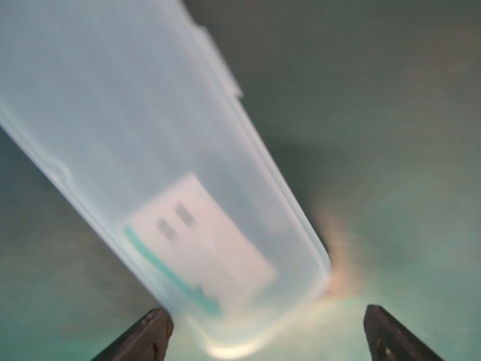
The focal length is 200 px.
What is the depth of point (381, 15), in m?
0.097
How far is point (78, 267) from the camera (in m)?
0.096
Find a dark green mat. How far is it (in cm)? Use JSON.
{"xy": [435, 156], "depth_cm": 11.5}
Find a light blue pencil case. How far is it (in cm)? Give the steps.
Location: (158, 149)
Edge pixels: (80, 215), (233, 78)
Apparent size = √((233 − 80)² + (215 − 78)²) = 205 px
Actual size ≈ 9.0 cm
Distance from the camera = focal length × actual size ÷ apparent size = 200 × 9.0 ÷ 205 = 8.8 cm
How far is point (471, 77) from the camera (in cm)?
11.0
